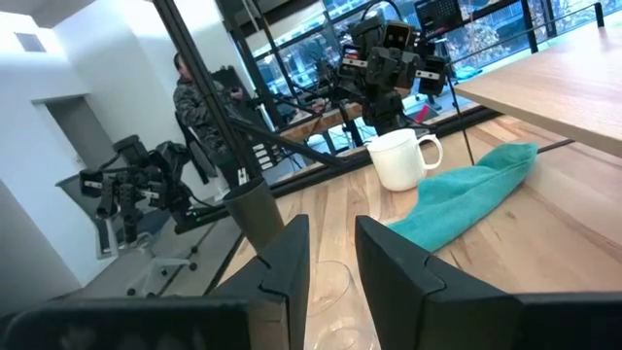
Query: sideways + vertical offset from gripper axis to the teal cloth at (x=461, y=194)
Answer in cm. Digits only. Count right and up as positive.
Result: +20.3, -12.8
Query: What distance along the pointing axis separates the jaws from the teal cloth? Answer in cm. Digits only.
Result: 31.3
